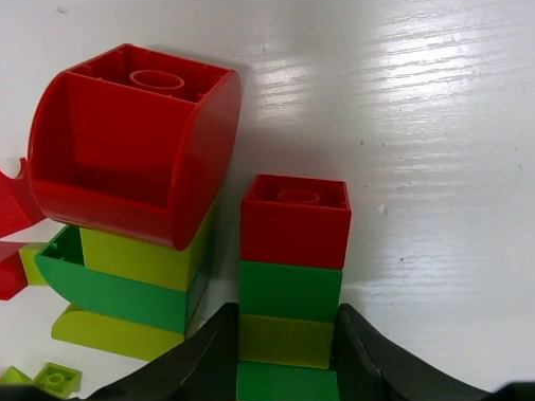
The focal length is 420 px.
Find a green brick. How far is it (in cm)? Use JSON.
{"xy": [284, 291], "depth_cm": 13.0}
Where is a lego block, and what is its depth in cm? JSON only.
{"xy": [297, 219], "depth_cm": 12.0}
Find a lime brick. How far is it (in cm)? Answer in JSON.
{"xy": [293, 342], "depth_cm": 13.7}
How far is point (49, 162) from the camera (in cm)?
8.9
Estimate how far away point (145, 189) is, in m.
0.09
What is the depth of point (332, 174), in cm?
14.4
